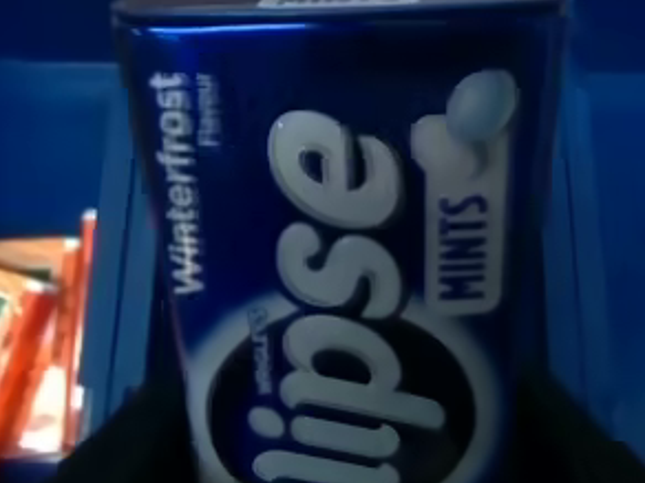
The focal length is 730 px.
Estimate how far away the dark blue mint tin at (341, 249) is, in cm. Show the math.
True size ≈ 3.3 cm
Opposite edges: (160, 253), (537, 246)
Size in the image = √((537 − 160)² + (253 − 246)²) = 377 px
Distance = focal length × true size ÷ size in the image = 730 × 3.3 ÷ 377 = 6.4 cm
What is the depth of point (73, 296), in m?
0.214
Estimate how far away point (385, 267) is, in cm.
6.2
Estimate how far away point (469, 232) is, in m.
0.061
